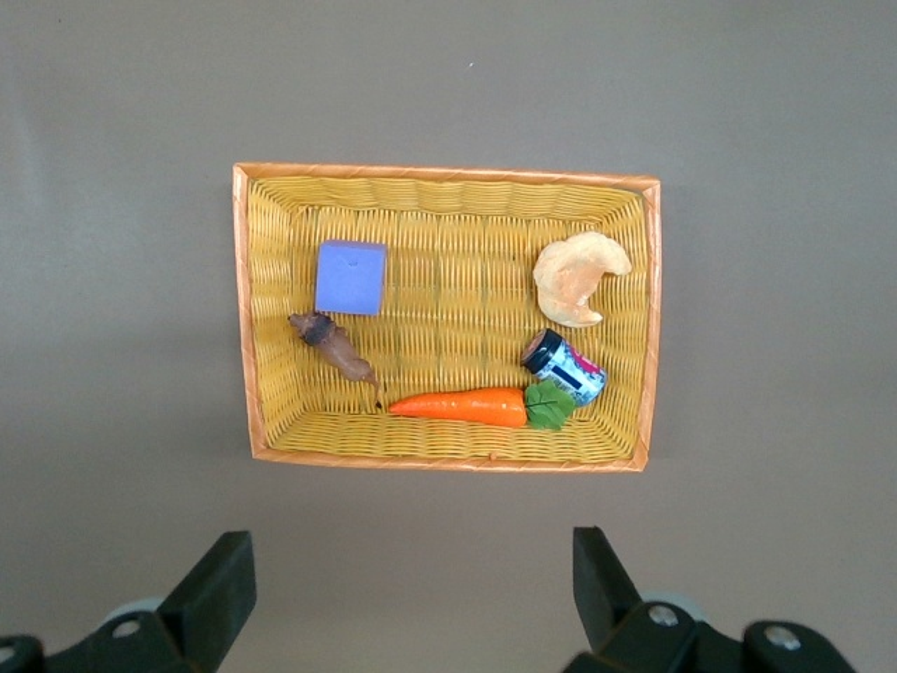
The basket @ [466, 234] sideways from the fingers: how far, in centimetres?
right: 2.9 centimetres
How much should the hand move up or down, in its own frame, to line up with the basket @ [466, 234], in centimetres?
up: 11.9 centimetres
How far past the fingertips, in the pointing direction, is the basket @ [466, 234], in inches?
15.9 inches
